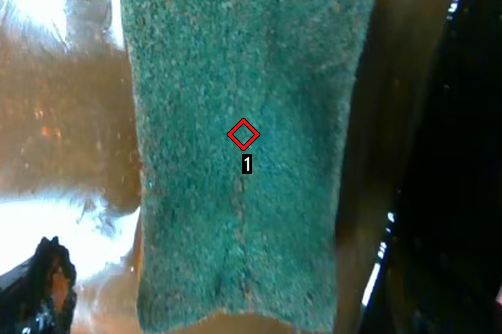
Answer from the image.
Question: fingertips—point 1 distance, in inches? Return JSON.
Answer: {"result_in": 1.2}

